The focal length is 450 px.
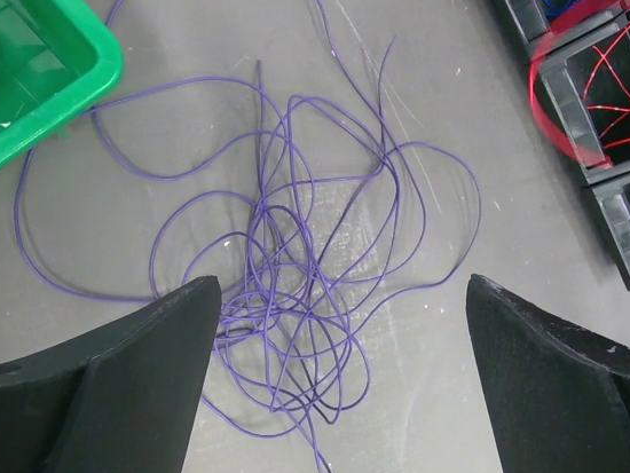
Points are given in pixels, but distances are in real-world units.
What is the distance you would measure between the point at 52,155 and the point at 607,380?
0.964 feet

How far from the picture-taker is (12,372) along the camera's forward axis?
75 mm

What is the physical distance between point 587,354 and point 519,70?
1.251 feet

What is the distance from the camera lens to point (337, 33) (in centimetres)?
33.0

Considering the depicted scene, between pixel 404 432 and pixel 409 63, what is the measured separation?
0.979ft

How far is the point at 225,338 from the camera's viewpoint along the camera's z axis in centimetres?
30.8

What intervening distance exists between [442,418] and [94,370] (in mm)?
356

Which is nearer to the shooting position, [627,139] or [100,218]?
[100,218]

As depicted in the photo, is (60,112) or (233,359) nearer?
(60,112)

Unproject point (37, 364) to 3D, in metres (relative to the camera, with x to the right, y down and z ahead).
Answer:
(-0.048, 0.022, 0.080)

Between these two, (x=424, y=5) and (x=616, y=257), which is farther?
(x=616, y=257)

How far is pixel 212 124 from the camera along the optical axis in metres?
0.301

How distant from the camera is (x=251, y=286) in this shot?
0.314m

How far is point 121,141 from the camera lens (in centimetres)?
28.2

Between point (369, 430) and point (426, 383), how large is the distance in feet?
0.199

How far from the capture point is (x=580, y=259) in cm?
42.7

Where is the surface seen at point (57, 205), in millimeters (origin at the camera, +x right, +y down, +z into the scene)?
(-153, -19, 272)

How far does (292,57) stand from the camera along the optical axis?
0.319 m

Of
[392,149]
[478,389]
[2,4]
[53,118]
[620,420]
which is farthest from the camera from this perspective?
[478,389]

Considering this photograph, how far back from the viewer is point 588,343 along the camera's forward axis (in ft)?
0.280

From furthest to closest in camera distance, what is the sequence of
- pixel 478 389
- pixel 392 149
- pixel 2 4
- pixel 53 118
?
pixel 478 389
pixel 392 149
pixel 2 4
pixel 53 118

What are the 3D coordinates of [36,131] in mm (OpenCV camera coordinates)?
(-129, -49, 210)

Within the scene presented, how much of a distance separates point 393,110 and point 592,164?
7.33 inches
